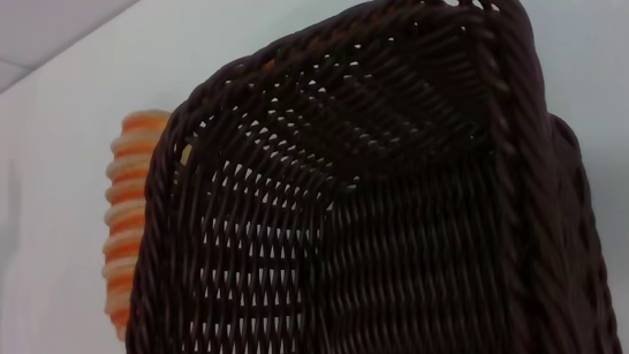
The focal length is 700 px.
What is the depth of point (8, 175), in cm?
62.1
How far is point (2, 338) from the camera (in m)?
0.55
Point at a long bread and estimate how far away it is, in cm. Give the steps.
Location: (133, 206)
Edges: (105, 306), (145, 111)
Apparent size = √((145 - 105)² + (306 - 111)²) = 199 px
True size ≈ 12.3 cm
Distance from the camera = focal length · true size / apparent size = 700 · 12.3 / 199 = 43.3 cm
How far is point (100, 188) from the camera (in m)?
0.52
